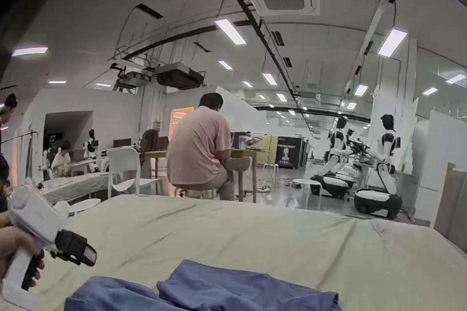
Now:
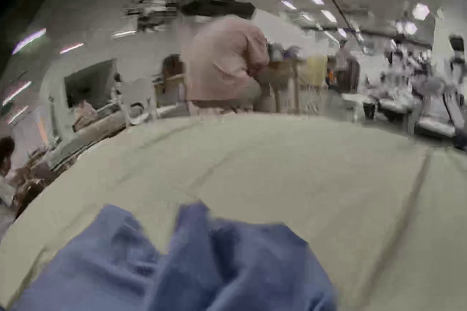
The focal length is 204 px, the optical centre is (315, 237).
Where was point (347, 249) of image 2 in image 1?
[313, 275]
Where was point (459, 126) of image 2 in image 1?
[392, 192]
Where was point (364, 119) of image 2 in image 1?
[310, 196]
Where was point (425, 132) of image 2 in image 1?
[363, 201]
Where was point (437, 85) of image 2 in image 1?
[372, 161]
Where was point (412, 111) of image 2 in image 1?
[352, 183]
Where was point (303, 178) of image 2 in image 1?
[285, 248]
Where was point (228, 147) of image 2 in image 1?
[232, 229]
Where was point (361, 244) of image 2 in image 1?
[318, 273]
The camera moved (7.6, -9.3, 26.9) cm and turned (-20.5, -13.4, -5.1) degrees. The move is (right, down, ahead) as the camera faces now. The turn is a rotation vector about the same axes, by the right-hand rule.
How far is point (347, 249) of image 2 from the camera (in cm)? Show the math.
In image 1: (313, 275)
Lens distortion: small
Without the rotation = (313, 275) rotated by (20.5, 13.4, 5.1) degrees = (362, 203)
Shift in y = 203 - 249 = -46 px
Pixels from centre = 203 - 237 = -34 px
Depth = (focal length * move down - pixels from centre * move ahead) / shift = (204 * (-9.3) - (-34) * 26.9) / (-46) = (-1897.2 - (-914.6)) / (-46) = -982.6 / (-46) = 21.4 cm
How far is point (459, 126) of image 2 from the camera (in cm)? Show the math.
In image 1: (392, 192)
Lens distortion: too large to triangulate
Depth by eye: about 184.9 cm
